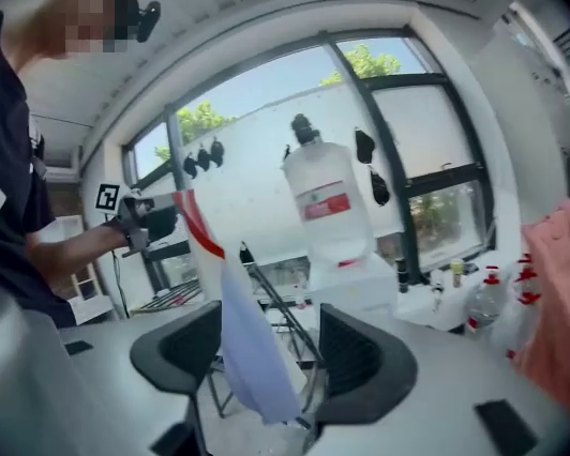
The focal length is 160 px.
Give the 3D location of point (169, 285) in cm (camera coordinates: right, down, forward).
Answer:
(-145.6, 74.1, 171.2)

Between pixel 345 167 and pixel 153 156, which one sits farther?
pixel 153 156

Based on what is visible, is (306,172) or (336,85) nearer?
(306,172)

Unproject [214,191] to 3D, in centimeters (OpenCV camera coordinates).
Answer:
(-61.0, -32.5, 131.4)

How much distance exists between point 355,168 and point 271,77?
1057 mm

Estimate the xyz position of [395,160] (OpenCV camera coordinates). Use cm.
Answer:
(77.0, -46.3, 96.1)

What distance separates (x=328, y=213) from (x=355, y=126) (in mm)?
942

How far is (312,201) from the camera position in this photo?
54.7 centimetres

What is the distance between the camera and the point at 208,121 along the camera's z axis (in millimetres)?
1239

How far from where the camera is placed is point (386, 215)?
3.555ft

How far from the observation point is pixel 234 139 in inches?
47.92

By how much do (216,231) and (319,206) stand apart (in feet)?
3.631

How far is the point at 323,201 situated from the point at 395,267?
0.871 meters

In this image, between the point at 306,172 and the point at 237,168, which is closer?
the point at 306,172

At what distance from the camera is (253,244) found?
1.313 m

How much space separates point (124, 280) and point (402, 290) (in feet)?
8.779

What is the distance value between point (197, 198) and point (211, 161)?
0.369 m

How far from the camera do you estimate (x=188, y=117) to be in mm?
1271

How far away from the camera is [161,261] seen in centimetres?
168.7

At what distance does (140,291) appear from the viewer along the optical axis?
1.393 m

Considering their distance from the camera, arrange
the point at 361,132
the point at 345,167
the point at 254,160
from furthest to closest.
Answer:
the point at 254,160 > the point at 361,132 > the point at 345,167

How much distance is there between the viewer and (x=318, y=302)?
1.739 feet

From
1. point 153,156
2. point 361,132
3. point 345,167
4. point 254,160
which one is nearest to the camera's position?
point 345,167
